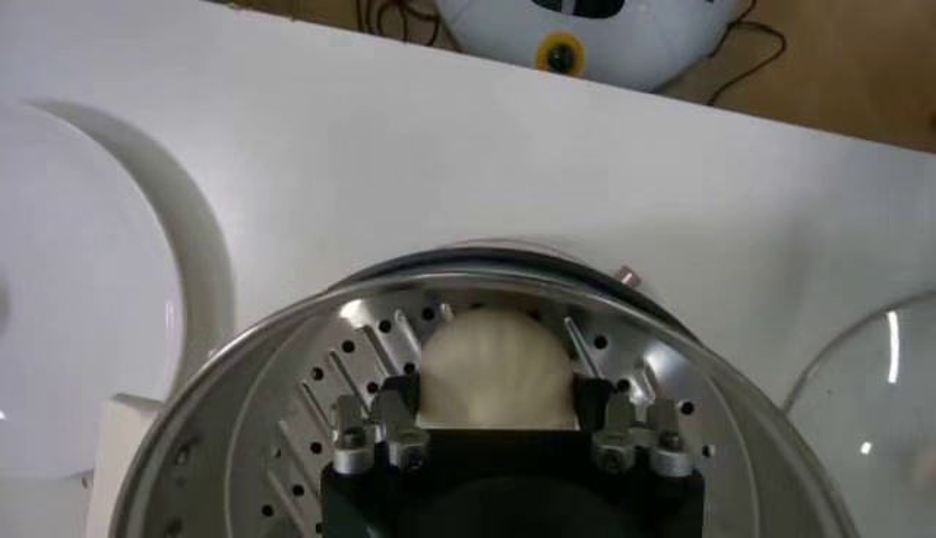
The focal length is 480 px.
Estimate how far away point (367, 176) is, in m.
0.38
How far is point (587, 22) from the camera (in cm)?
81.1
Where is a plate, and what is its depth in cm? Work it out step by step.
Pixel: (92, 307)
Opposite edges: (92, 141), (92, 467)
Size in pixels = 467 - 141 = 326 px
Actual size ≈ 27.7 cm
Depth = focal length * actual size / size in pixels = 480 * 27.7 / 326 = 40.8 cm
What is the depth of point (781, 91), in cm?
102.5
